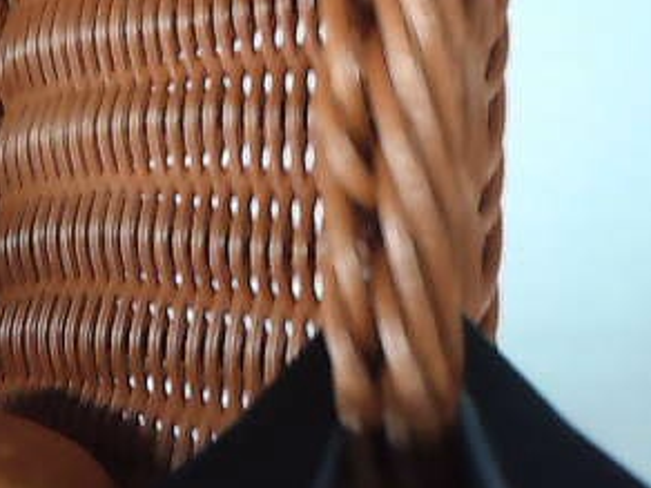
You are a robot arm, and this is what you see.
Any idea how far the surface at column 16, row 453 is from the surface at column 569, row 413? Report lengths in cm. 17.5
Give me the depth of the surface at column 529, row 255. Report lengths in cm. 33.7
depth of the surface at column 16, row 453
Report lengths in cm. 19.8
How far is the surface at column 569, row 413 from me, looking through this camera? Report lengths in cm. 31.2
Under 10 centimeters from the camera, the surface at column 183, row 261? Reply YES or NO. NO
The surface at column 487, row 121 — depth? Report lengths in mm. 126
